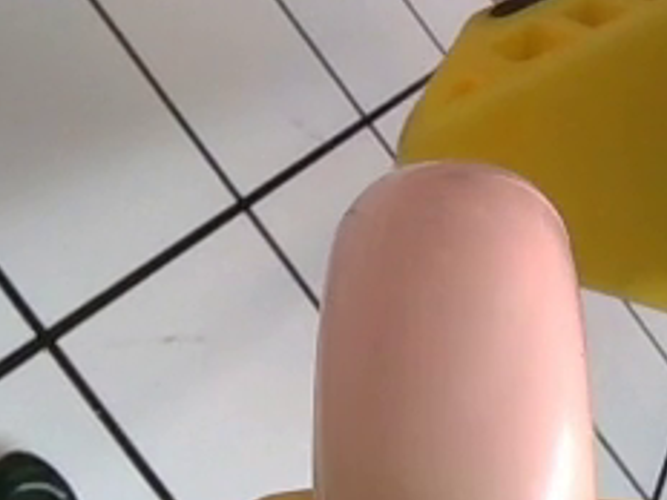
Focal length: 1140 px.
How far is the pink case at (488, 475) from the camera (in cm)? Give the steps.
Physical size ≈ 1.9 cm
Edge pixels: (314, 475), (596, 475)
Apparent size = 596 - 314 = 282 px
Depth = focal length * physical size / apparent size = 1140 * 1.9 / 282 = 7.7 cm
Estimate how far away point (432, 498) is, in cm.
7.3
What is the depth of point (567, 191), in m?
0.163
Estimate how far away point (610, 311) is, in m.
0.543
